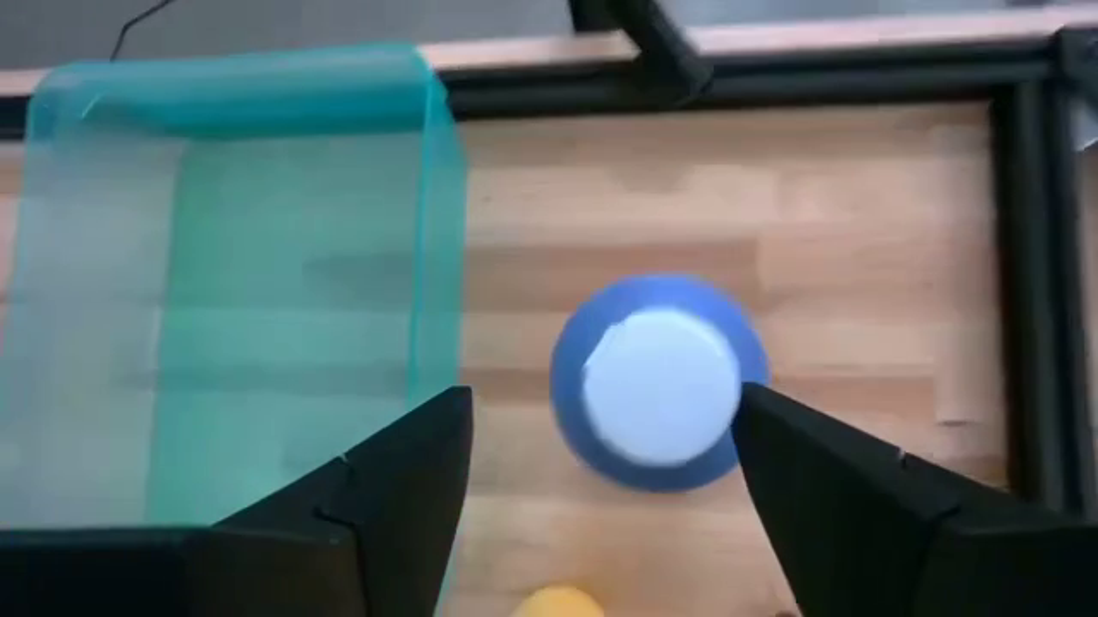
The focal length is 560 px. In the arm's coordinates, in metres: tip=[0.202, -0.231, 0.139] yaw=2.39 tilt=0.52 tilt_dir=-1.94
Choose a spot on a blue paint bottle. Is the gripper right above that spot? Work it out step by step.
Blue paint bottle: at (661, 386)
Going straight down, the gripper lands at: (613, 401)
Offset right in the picture ≈ 0.011 m
Offset up in the picture ≈ 0.003 m
Picture right, in the arm's axes = (cos(yaw), sin(yaw)) = (cos(2.39), sin(2.39)) = (-0.731, 0.683)
Picture up, in the arm's axes = (-sin(yaw), cos(yaw)) = (-0.683, -0.731)
Move = offset right · picture right + offset up · picture up = 0.011 · (-0.731, 0.683) + 0.003 · (-0.683, -0.731) = (-0.010, 0.005) m
New position = tip + move = (0.202, -0.231) + (-0.010, 0.005) = (0.192, -0.226) m
Length of the move = √((-0.010)² + 0.005²) = 0.011 m
Lined up (within 0.02 m)? 0.011 < 0.02, so yes
